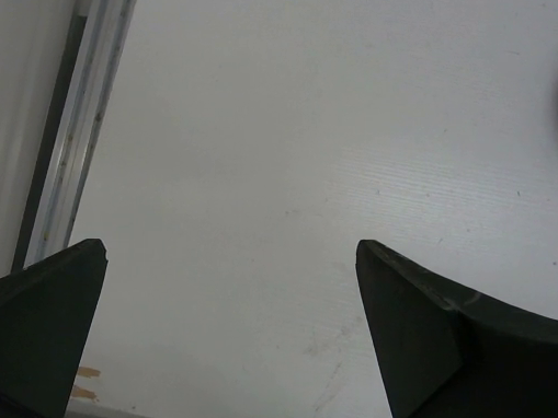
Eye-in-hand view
Report the depth value at the spot at (191, 271). In millimetres, please. Roughly is fine. Digits only.
404

Of the spot at (401, 402) and the spot at (100, 68), which lies nearer to the camera?
spot at (401, 402)

I need to know: is the spot at (182, 286) nearer the camera than the spot at (1, 397) is?
No.

